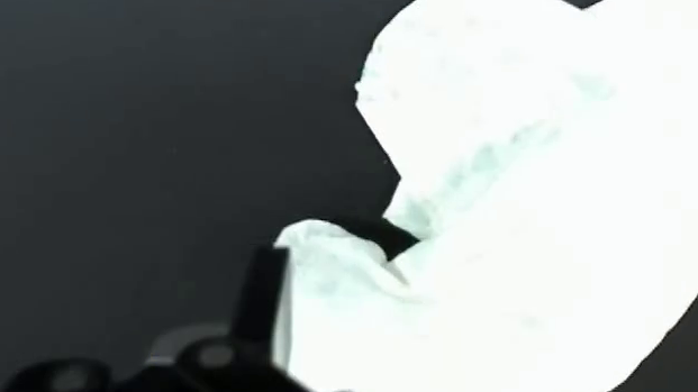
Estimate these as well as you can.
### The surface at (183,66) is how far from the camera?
~0.347 m

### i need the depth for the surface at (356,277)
~0.350 m

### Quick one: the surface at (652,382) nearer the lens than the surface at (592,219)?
No

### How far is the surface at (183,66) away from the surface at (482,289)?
~0.159 m

